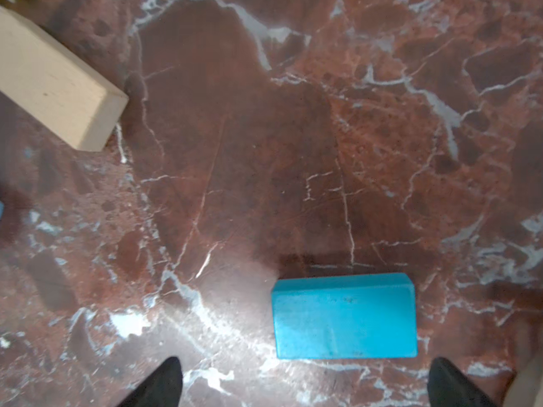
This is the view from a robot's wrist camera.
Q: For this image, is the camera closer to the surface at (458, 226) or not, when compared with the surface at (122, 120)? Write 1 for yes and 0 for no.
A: 1
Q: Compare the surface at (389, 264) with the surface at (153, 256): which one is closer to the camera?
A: the surface at (389, 264)
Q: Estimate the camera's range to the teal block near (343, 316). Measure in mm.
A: approx. 117 mm
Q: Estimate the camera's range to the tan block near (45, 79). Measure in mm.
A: approx. 135 mm
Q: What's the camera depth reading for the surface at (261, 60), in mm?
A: approx. 127 mm
